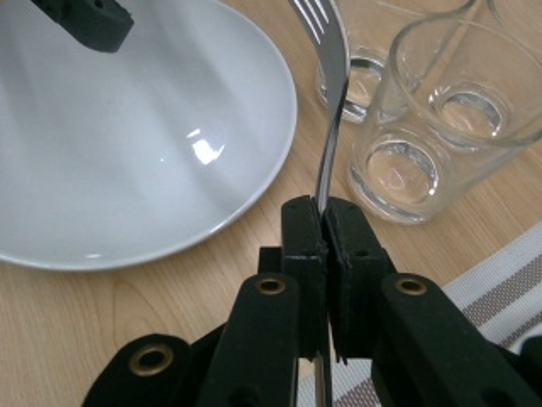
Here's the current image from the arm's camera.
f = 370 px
- Pixel x=307, y=168 and pixel x=102, y=311: which one is nearer to the camera?
Options: pixel x=102, y=311 | pixel x=307, y=168
- pixel x=102, y=311
- Calculate the distance from pixel x=102, y=311 to pixel x=307, y=168.
Options: 0.132 metres | 0.289 metres | 0.060 metres
- 0.132 metres
- Next: pixel x=134, y=141 or pixel x=476, y=53, which is closer to the camera?
Options: pixel x=476, y=53 | pixel x=134, y=141
- pixel x=476, y=53
- Are the camera and pixel x=361, y=226 separated by more than 0.05 metres?
Options: Yes | No
- Yes
- Could you estimate how far pixel x=148, y=236 is from the camera?
Options: 0.044 metres | 0.338 metres | 0.172 metres | 0.087 metres
- 0.172 metres
- What's the camera depth reading for pixel x=87, y=384?
Options: 0.159 metres | 0.277 metres | 0.091 metres
- 0.159 metres
